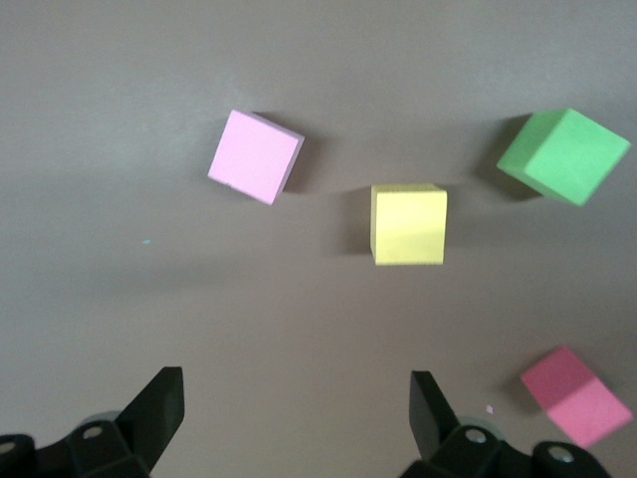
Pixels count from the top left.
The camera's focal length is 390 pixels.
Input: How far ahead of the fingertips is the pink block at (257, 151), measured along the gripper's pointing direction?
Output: 0.167 m.
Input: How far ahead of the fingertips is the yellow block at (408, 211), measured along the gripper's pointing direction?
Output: 0.174 m.
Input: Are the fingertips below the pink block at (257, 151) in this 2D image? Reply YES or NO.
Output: YES.
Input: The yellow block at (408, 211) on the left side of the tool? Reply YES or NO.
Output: NO.
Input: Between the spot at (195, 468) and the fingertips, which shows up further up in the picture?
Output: The fingertips.
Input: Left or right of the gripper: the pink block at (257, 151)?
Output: Left.
